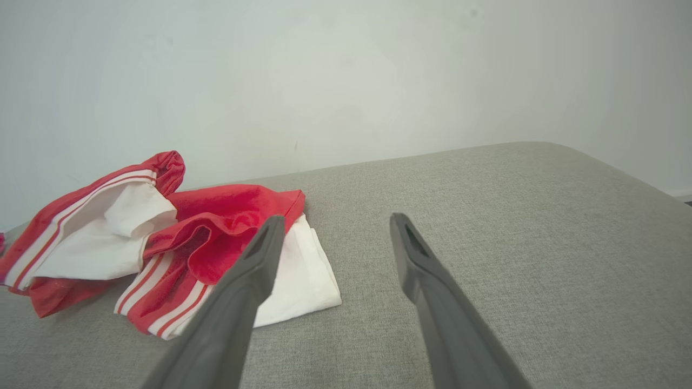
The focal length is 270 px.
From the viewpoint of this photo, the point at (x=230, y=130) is 59.2 cm away.
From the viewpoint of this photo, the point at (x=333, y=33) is 50.1 cm away.
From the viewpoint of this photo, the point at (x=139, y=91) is 54.7 cm away.
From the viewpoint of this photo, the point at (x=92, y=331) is 21.7 cm away.
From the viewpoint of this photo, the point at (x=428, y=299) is 7.4 cm away.
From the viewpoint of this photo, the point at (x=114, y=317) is 22.6 cm away.
